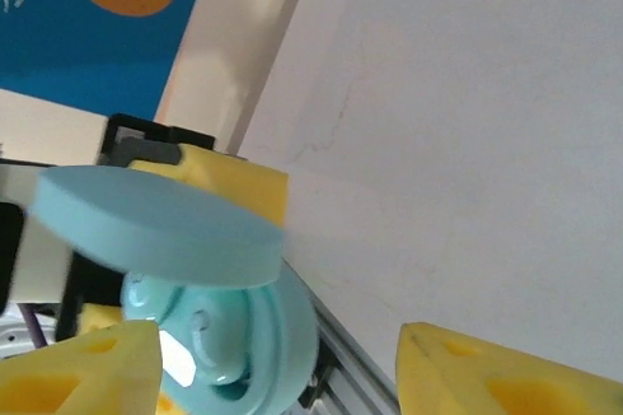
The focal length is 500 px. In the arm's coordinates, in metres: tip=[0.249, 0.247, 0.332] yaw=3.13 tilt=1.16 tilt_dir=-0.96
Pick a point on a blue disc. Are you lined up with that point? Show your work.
Blue disc: pixel (154, 225)
Where the gripper would land, going straight down: (289, 345)
Offset right in the image ≈ 0.003 m
Offset up in the image ≈ 0.018 m
Image right, in the arm's axes = (cos(yaw), sin(yaw)) = (cos(3.13), sin(3.13)) = (-1.000, 0.012)
Image up, in the arm's axes = (-sin(yaw), cos(yaw)) = (-0.012, -1.000)
Move = offset right · image right + offset up · image up = 0.003 · (-1.000, 0.012) + 0.018 · (-0.012, -1.000) = (-0.003, -0.018) m
Goal = tip + move = (0.249, 0.247) + (-0.003, -0.018) = (0.246, 0.229) m
Distance to move = √((-0.003)² + (-0.018)²) = 0.018 m
Lined up (within 0.02 m)? 0.018 < 0.02, so yes
